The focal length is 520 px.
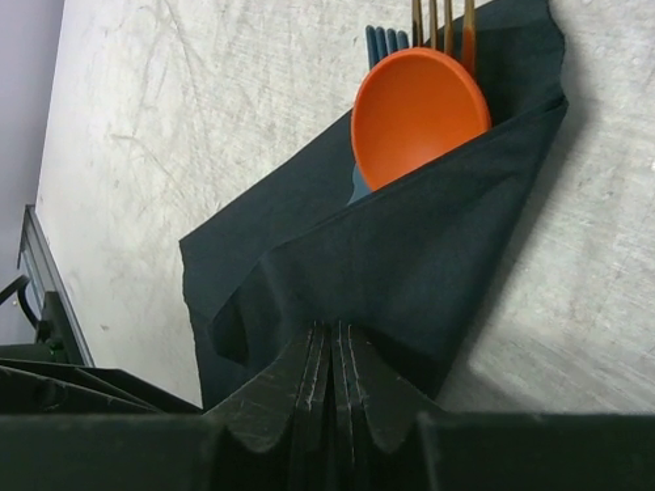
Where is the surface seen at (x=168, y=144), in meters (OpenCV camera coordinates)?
(-0.093, -0.059, 0.304)

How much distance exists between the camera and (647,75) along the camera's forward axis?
10.5cm

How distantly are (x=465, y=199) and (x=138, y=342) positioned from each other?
0.859 ft

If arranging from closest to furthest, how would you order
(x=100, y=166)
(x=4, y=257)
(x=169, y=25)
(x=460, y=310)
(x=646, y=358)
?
(x=646, y=358) < (x=460, y=310) < (x=169, y=25) < (x=100, y=166) < (x=4, y=257)

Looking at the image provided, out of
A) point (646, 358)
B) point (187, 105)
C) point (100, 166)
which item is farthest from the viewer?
point (100, 166)

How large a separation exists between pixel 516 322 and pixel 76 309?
424mm

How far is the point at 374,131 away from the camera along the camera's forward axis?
0.147 metres

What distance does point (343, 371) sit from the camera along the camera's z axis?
106 millimetres

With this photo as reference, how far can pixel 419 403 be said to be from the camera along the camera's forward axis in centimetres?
8.3

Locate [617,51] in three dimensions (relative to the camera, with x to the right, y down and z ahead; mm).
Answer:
(62, -41, 109)

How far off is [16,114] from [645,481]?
0.710 m

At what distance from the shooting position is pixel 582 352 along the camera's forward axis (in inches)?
4.36

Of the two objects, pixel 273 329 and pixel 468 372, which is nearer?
pixel 468 372

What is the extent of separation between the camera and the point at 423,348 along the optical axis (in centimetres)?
13.6

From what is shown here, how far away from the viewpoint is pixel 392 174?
146 mm

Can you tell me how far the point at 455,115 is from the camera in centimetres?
13.0

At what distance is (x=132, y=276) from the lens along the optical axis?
339 mm

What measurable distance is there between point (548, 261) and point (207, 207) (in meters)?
0.180

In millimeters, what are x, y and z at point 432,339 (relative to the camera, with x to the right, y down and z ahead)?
(28, 25, 134)

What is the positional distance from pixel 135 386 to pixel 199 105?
14.6cm

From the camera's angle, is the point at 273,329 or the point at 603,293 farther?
the point at 273,329

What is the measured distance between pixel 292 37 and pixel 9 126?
1.764 ft
